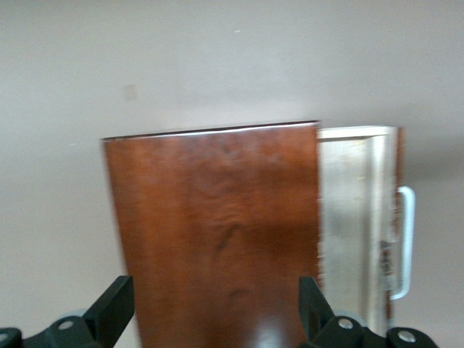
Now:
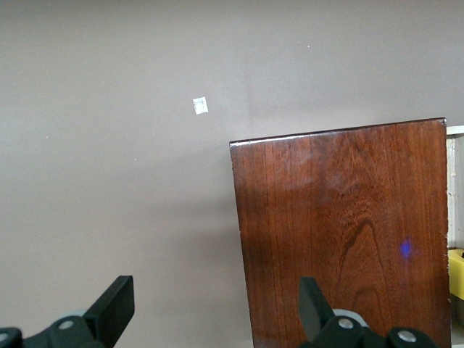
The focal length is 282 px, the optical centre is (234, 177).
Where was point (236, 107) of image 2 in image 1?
[165, 95]
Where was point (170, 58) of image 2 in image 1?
[99, 43]
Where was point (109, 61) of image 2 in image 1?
[42, 45]
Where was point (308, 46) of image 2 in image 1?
[237, 31]
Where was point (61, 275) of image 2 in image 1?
[12, 248]
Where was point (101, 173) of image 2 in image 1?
[41, 156]
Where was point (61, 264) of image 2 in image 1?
[10, 238]
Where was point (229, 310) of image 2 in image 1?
hidden
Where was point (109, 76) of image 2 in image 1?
[43, 60]
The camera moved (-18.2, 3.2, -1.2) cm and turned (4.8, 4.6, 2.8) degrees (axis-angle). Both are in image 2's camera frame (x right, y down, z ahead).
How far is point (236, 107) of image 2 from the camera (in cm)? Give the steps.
In image 1: (165, 95)
Lens distortion: small
Without the rotation = (165, 95) rotated by (-4.8, -4.6, -2.8) degrees = (139, 122)
Disparity in x = 139 - 236 = -97 px
Pixels from centre = 139 - 234 = -95 px
Depth = (focal length * move right - pixels from centre * move ahead) / disparity = (282 * (-18.2) - (-95) * (-1.2)) / (-97) = (-5132.4 - 114) / (-97) = -5246.4 / (-97) = 54.1 cm
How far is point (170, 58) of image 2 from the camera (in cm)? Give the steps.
In image 1: (99, 43)
Lens distortion: small
Without the rotation = (99, 43) rotated by (-4.8, -4.6, -2.8) degrees = (69, 73)
Disparity in x = 69 - 170 = -101 px
Pixels from centre = 69 - 234 = -165 px
Depth = (focal length * move right - pixels from centre * move ahead) / disparity = (282 * (-18.2) - (-165) * (-1.2)) / (-101) = (-5132.4 - 198) / (-101) = -5330.4 / (-101) = 52.8 cm
